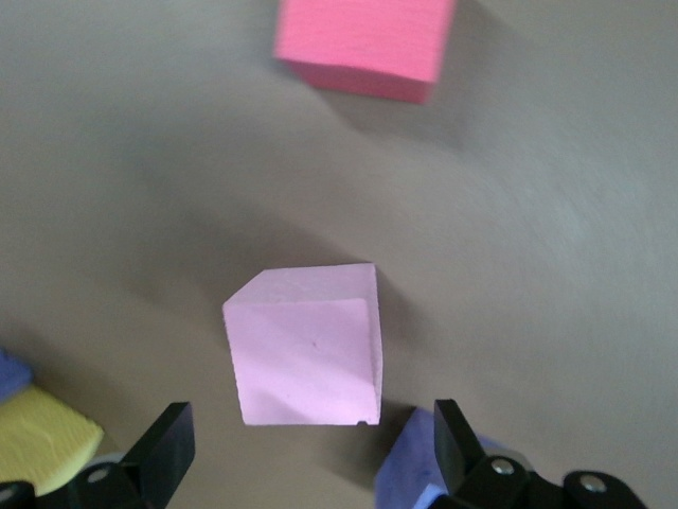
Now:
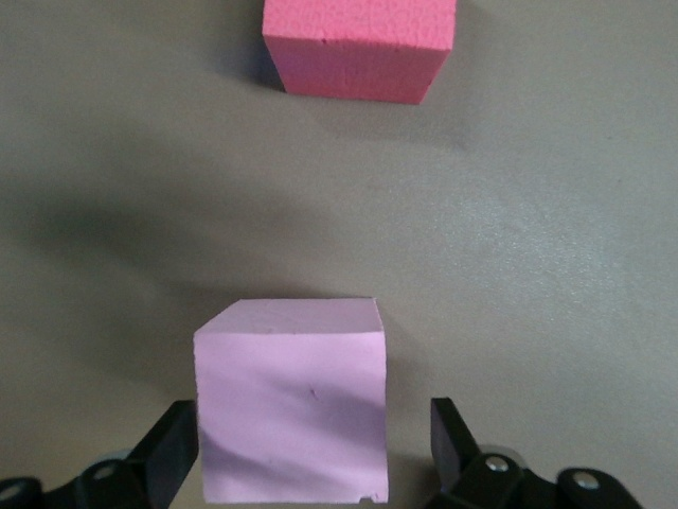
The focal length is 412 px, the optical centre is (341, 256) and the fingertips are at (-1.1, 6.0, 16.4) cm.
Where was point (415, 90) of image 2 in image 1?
[415, 96]
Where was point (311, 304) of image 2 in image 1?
[319, 272]
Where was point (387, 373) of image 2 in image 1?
[377, 327]
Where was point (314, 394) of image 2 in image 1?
[316, 346]
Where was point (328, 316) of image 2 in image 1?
[328, 281]
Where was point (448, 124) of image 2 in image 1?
[448, 121]
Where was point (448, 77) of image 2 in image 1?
[450, 79]
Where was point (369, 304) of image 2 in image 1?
[366, 270]
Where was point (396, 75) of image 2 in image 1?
[396, 87]
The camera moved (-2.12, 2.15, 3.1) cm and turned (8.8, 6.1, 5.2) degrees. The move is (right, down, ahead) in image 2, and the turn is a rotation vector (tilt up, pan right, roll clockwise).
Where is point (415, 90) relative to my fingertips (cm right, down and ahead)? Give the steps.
In image 1: (415, 96)
Lens distortion: small
With the camera's turn undone = (415, 96) rotated by (-8.8, -6.1, -5.2) degrees = (357, 163)
Disparity in y = 163 - 90 = 73 px
Pixels from centre = 163 - 256 = -93 px
Depth = (focal length × move down - pixels from centre × move ahead) / disparity = (412 × 2.15 - (-93) × 3.1) / 73 = (885.8 - (-288.3)) / 73 = 1174.1 / 73 = 16.1 cm
Right of the camera = (x - centre x) × depth / focal length = (415 - 341) × 16.1 / 412 = 2.9 cm
Down from the camera = (y - centre y) × depth / focal length = (90 - 256) × 16.1 / 412 = -6.5 cm
Offset = (right, down, depth) - fingertips = (2.9, -6.5, 16.1) - (-1.1, 6.0, 16.4) = (4.0, -12.5, -0.3) cm
Between the fingers? no
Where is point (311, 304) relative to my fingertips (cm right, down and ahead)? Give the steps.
In image 1: (319, 272)
Lens distortion: small
With the camera's turn undone = (319, 272) rotated by (-8.8, -6.1, -5.2) degrees = (278, 341)
Disparity in y = 341 - 304 = 37 px
Pixels from centre = 341 - 256 = 85 px
Depth = (focal length × move down - pixels from centre × move ahead) / disparity = (412 × 2.15 - 85 × 3.1) / 37 = (885.8 - 263.5) / 37 = 622.3 / 37 = 16.8 cm
Right of the camera = (x - centre x) × depth / focal length = (311 - 341) × 16.8 / 412 = -1.2 cm
Down from the camera = (y - centre y) × depth / focal length = (304 - 256) × 16.8 / 412 = 2.0 cm
Offset = (right, down, depth) - fingertips = (-1.2, 2.0, 16.8) - (-1.1, 6.0, 16.4) = (-0.1, -4.0, 0.4) cm
Between the fingers? no
